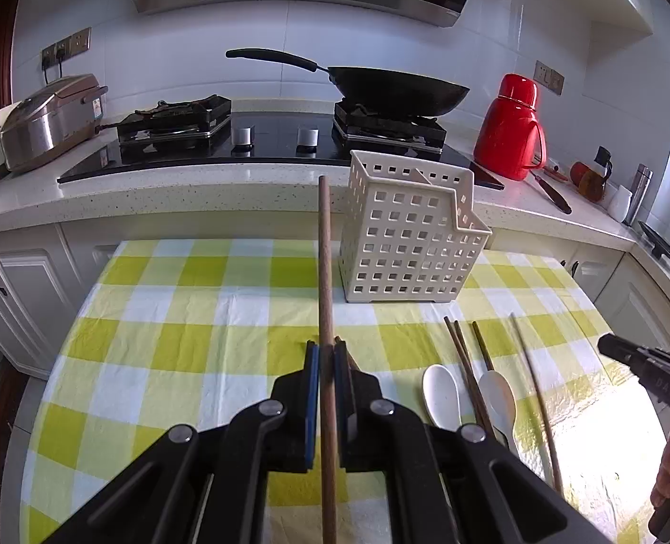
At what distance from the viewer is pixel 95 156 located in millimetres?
398

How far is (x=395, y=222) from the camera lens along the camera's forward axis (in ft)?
0.857

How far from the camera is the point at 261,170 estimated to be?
1.177ft

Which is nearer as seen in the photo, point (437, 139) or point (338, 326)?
point (338, 326)

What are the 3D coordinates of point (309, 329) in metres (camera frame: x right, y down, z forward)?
(-0.025, 0.057, 0.289)

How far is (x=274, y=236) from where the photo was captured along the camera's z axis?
401 mm

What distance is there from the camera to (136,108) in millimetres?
678

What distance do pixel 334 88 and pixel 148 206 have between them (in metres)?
0.693

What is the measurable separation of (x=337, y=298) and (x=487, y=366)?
0.607ft

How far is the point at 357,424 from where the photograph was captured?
0.242ft

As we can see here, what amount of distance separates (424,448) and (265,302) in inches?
10.59

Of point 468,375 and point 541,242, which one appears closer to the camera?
point 468,375

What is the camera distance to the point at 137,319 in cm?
26.2

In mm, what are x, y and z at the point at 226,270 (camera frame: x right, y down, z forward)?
(-132, -3, 342)

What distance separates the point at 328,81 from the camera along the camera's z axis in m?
0.750

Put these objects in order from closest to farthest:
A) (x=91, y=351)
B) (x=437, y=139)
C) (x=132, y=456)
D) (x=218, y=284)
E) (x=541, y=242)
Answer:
1. (x=132, y=456)
2. (x=91, y=351)
3. (x=218, y=284)
4. (x=541, y=242)
5. (x=437, y=139)

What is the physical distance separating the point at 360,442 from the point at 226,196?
32.6 cm

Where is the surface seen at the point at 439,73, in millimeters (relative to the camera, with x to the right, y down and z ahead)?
(341, -643, 748)

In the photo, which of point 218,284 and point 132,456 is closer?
point 132,456

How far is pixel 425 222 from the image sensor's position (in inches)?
10.44

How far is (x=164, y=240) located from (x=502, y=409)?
0.468 metres

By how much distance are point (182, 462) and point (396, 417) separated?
58 millimetres

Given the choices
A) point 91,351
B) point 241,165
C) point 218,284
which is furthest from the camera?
point 241,165
